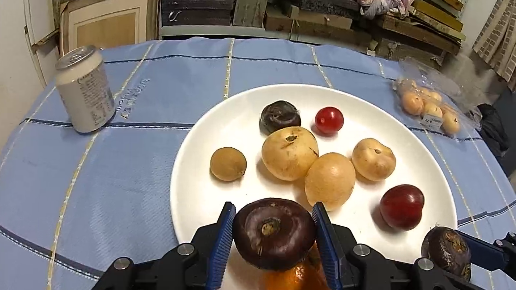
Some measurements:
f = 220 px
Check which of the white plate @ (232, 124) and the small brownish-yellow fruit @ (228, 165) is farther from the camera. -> white plate
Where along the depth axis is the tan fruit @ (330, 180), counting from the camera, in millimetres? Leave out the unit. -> 157
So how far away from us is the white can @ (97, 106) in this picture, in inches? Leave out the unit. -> 7.3
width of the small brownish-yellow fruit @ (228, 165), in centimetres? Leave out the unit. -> 2.9
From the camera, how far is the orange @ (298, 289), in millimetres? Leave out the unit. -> 102
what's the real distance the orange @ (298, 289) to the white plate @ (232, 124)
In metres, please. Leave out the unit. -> 0.156
